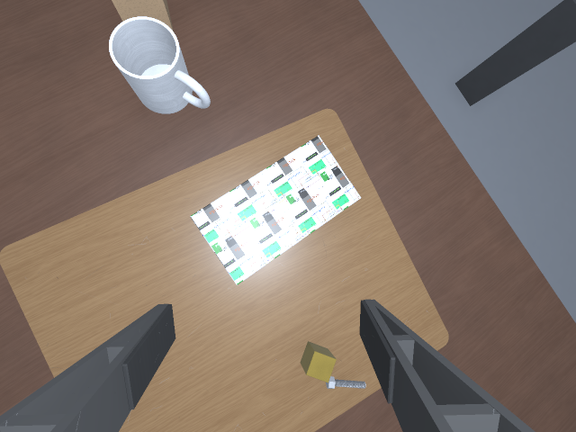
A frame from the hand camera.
Question: Range to point [344, 106]?
A) 0.41 m B) 1.86 m C) 0.87 m
Answer: A

Question: Range to the mug at pixel [153, 57]?
A) 0.35 m B) 0.59 m
Answer: A

Question: Range to the bolt at pixel [345, 383]?
A) 0.36 m B) 0.18 m C) 0.09 m
Answer: A

